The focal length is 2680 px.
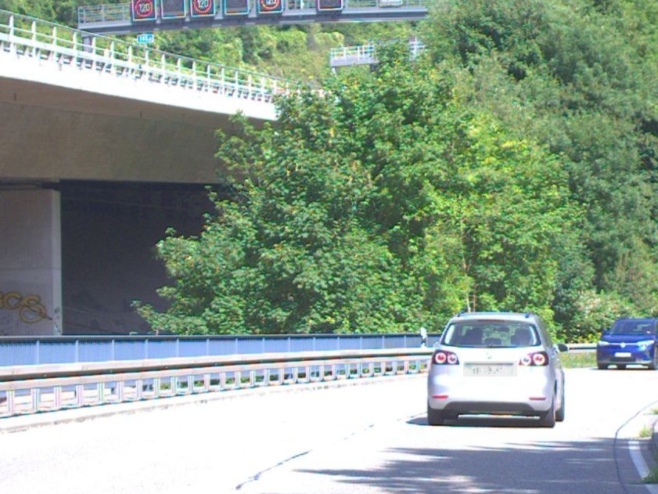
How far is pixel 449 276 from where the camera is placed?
7940cm

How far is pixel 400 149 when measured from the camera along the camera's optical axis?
74194 millimetres

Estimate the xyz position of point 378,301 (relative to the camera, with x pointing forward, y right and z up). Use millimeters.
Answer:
(72864, 1350, -1461)

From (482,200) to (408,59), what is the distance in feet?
14.9

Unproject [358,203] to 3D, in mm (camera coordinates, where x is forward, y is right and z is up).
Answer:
(68796, 765, 1113)

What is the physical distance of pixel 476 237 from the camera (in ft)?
251

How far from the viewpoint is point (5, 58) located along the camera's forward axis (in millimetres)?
67822

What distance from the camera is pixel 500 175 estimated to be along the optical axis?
77.3 metres

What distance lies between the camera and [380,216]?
229ft

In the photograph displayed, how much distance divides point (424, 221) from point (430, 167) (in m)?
1.85

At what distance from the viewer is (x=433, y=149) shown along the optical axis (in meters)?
76.5

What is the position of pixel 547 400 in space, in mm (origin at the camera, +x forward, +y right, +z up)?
(34892, 2845, -1985)

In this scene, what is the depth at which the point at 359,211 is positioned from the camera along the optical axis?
225ft

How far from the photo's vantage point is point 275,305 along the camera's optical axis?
225 ft
